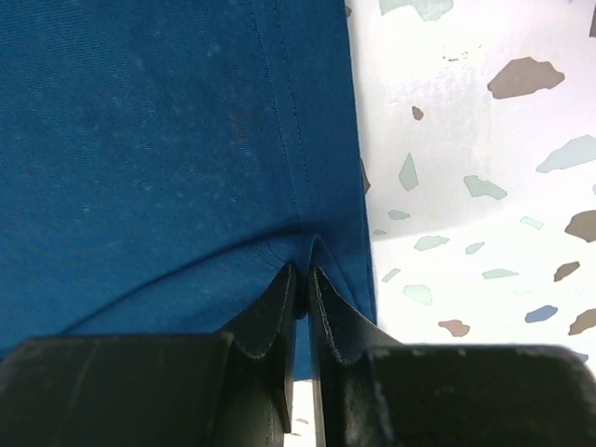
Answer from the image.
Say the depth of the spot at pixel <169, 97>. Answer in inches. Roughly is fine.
approx. 5 inches
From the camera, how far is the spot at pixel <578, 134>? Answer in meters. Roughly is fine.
approx. 0.12 meters
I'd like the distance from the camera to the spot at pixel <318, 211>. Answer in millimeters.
approx. 142 millimeters
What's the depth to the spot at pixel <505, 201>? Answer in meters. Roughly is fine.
approx. 0.14 meters
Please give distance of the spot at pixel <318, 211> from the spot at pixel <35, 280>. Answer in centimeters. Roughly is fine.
approx. 15 centimeters
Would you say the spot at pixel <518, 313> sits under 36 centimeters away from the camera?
yes
